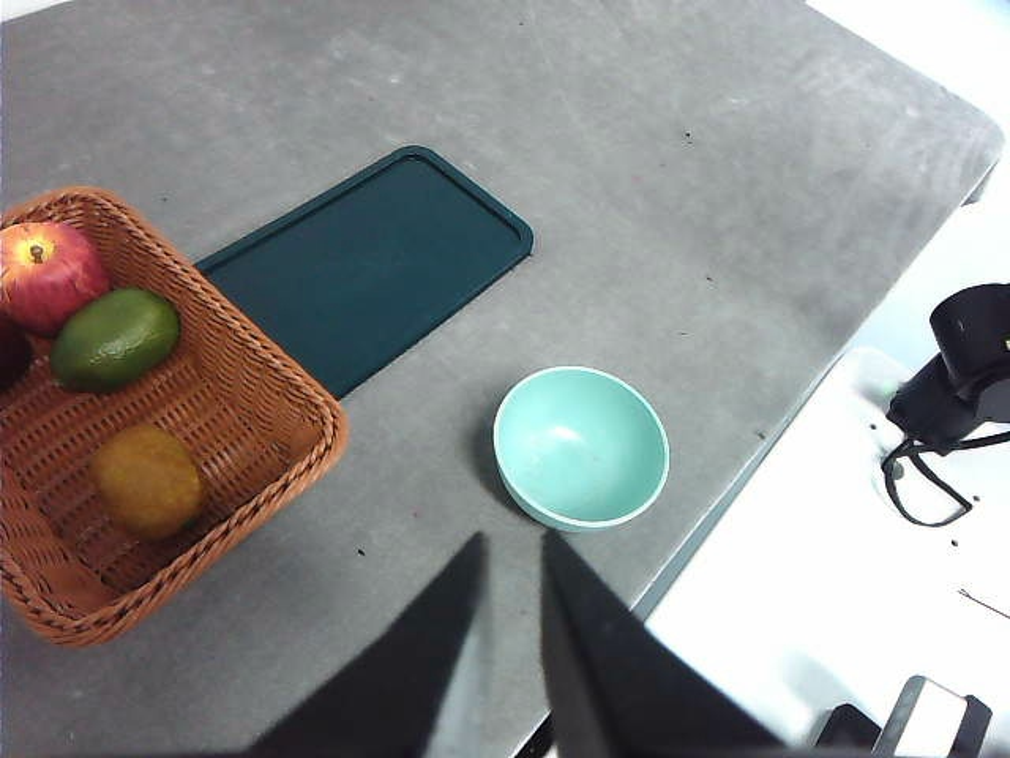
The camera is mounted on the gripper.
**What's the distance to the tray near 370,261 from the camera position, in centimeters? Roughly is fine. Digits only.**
60

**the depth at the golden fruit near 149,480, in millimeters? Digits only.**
414

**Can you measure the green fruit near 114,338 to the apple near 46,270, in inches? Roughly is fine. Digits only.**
2

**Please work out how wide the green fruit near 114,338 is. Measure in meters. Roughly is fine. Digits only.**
0.05

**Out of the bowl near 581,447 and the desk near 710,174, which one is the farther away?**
desk

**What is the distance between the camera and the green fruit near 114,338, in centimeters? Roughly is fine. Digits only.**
46

